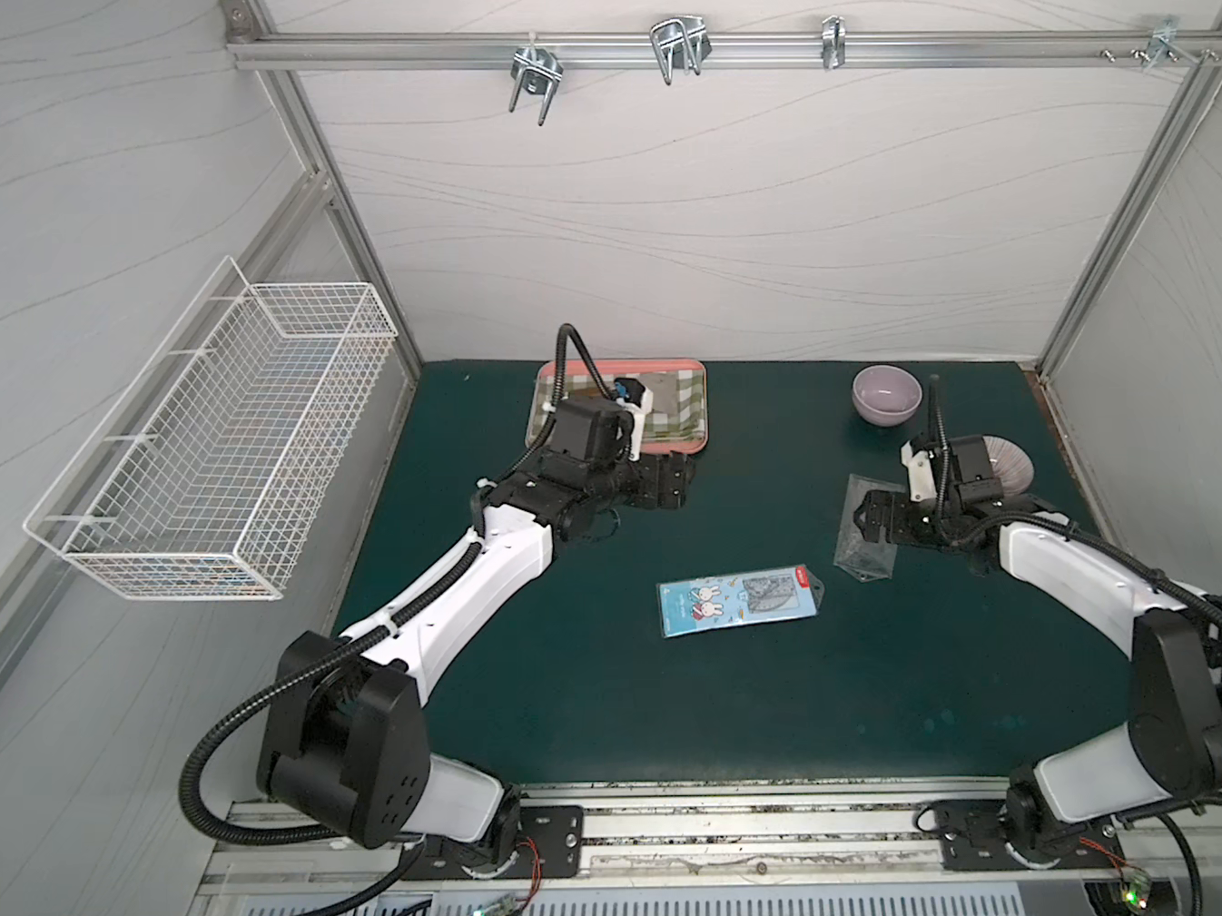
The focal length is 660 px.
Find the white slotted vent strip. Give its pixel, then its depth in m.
(529, 910), 0.713 m
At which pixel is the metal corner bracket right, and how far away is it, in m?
(1165, 33), 0.778 m
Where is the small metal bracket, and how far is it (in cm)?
(833, 51), 79.4 cm
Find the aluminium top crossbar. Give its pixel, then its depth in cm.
(244, 49), 78.1 cm
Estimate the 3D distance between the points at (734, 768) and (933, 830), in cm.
23.8
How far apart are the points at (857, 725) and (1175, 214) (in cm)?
84.0
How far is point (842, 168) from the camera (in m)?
0.981
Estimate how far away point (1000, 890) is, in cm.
72.7
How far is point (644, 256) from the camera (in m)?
1.098
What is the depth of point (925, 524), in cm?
79.7
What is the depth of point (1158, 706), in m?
0.464
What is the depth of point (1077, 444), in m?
1.184
